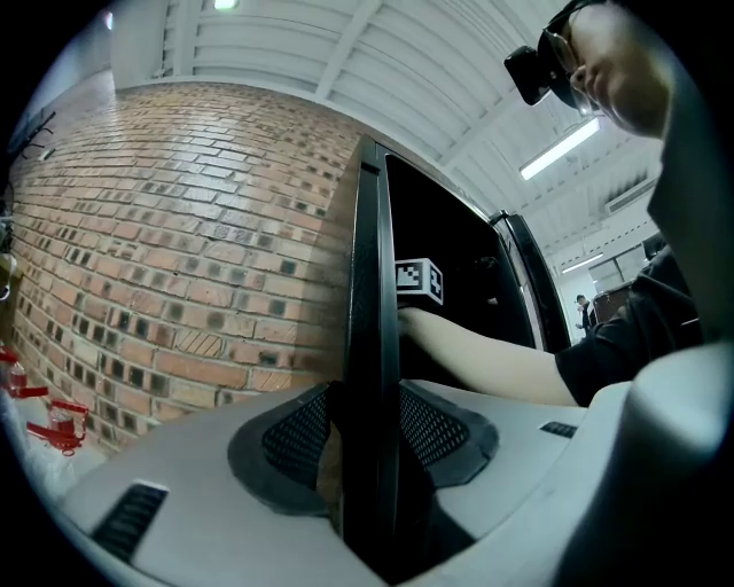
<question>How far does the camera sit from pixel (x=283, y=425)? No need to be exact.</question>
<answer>2 inches.</answer>
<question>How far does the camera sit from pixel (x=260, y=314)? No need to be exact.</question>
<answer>15 inches.</answer>
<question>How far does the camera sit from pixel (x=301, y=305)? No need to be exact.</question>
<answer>17 inches.</answer>
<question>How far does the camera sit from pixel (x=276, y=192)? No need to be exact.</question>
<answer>20 inches.</answer>
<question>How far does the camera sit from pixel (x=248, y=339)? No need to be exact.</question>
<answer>14 inches.</answer>
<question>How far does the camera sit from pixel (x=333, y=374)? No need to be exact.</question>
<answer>4 inches.</answer>
